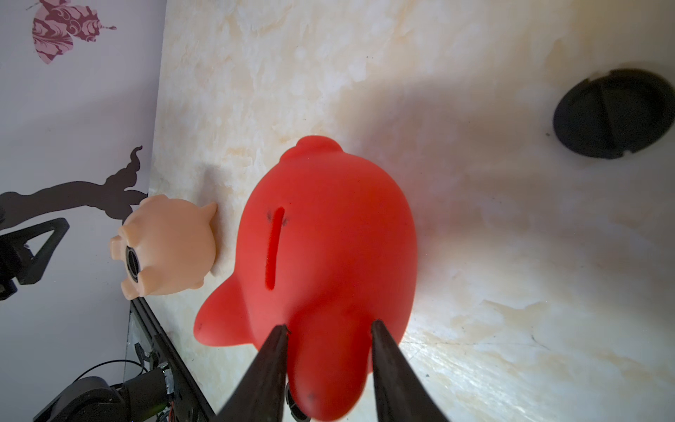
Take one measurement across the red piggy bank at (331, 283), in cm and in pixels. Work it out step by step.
Actual span ~ 9.1 cm
Edge pixels: (240, 221), (403, 332)
Span in pixels = sqrt((403 - 240)**2 + (332 - 221)**2) = 197 px
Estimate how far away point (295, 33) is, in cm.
25.4
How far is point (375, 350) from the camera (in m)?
0.084
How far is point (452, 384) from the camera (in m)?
0.151
